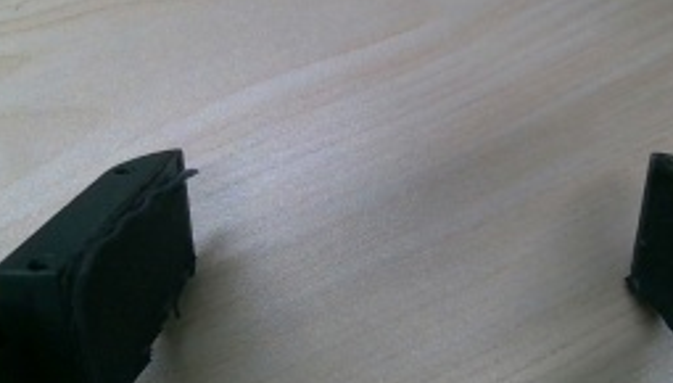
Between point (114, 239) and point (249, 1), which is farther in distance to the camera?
point (249, 1)

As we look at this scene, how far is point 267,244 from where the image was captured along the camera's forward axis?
10.7 centimetres

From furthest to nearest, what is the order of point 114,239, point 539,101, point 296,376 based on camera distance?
1. point 539,101
2. point 296,376
3. point 114,239

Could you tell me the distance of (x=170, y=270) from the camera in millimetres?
82

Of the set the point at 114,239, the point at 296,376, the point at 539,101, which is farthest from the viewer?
the point at 539,101

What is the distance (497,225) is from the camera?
10.7cm

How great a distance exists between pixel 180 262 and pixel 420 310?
0.042 m

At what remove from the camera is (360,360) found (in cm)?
9.8

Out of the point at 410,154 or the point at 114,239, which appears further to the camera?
the point at 410,154

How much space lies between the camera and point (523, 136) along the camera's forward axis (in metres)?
0.115

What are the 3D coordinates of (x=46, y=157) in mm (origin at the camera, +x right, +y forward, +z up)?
(-58, 116, 7)

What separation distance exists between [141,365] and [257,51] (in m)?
0.075

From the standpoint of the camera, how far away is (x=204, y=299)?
103mm

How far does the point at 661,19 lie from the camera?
0.419ft

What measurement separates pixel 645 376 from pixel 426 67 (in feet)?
0.237

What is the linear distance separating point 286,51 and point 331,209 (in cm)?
4.0

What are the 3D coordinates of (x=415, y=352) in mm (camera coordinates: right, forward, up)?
(14, 98, -27)

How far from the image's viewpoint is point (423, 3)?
0.132 metres

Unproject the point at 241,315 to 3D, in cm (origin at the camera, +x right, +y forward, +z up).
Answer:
(-1.6, 10.1, -2.1)

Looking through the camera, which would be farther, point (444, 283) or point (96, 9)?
point (96, 9)

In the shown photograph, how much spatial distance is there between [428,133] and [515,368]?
0.047 meters

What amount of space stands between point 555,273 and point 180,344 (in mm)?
67

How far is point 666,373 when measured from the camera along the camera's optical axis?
9.5 centimetres
